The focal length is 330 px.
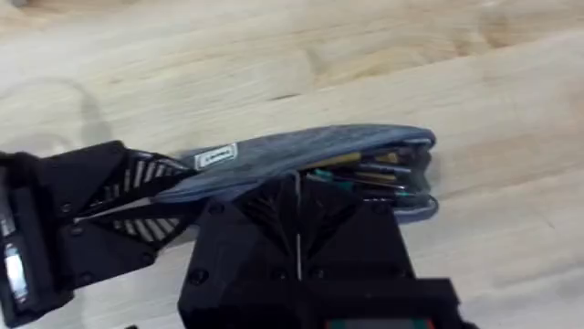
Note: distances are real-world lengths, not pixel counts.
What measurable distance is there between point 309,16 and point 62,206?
10.93 inches

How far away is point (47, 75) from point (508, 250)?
0.493 m

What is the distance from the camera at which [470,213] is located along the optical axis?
1.050 feet

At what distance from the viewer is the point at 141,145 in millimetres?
335

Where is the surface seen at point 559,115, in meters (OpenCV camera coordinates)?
(0.261, -0.044, 0.329)

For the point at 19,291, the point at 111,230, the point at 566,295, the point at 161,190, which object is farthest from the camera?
the point at 566,295

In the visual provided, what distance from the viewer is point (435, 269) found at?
1.032 feet

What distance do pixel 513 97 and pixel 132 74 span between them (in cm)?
38.7

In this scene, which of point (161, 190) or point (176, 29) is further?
point (176, 29)

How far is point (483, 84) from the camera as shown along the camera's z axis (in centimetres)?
33.5

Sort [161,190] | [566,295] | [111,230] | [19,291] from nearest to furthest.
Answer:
[19,291] < [111,230] < [161,190] < [566,295]

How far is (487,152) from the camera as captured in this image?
0.327 meters

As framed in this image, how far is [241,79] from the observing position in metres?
0.342

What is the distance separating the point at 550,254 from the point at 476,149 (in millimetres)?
119

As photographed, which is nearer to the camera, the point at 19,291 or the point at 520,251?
the point at 19,291

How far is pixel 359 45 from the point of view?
343 mm

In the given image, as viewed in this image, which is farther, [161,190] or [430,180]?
[430,180]

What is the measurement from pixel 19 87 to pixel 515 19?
1.696ft

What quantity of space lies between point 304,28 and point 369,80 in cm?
8.7

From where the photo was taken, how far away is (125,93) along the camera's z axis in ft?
1.124

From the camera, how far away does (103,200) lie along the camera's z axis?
22.3cm

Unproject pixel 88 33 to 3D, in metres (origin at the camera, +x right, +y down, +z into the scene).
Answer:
(-0.219, -0.134, 0.352)

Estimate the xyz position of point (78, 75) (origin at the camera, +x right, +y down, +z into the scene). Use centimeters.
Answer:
(-22.6, -8.8, 34.6)
